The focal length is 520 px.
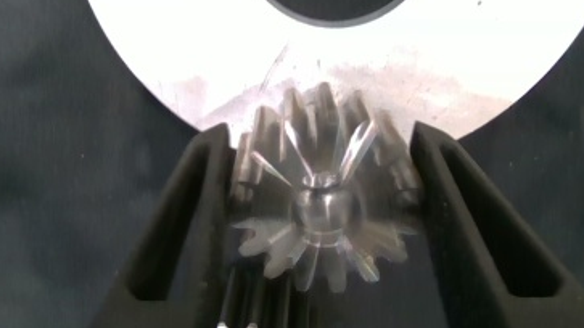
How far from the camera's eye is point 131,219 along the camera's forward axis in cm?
18.6

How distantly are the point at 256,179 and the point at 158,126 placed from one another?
0.072 meters

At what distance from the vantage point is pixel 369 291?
195mm

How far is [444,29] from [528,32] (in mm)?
22

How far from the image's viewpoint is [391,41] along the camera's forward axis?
0.474 feet

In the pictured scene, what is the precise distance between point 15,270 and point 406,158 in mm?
168

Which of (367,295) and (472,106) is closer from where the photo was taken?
(472,106)

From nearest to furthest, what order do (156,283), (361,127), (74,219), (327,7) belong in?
(156,283)
(361,127)
(327,7)
(74,219)

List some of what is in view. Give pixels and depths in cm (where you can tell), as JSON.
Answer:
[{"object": "white ring plate", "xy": [135, 5]}, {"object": "smaller gear", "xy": [316, 222], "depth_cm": 10.8}]

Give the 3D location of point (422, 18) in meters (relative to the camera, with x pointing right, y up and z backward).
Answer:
(0.035, 0.039, -0.141)

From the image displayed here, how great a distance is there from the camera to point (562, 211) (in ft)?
0.568

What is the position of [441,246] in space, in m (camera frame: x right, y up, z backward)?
(0.028, -0.016, -0.099)

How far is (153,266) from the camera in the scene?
8.4 centimetres

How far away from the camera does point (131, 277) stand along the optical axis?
3.15 inches

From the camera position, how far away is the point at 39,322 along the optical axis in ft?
0.704

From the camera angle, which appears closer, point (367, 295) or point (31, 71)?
point (31, 71)

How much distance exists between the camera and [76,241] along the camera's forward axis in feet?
0.631

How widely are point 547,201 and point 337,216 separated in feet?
0.319
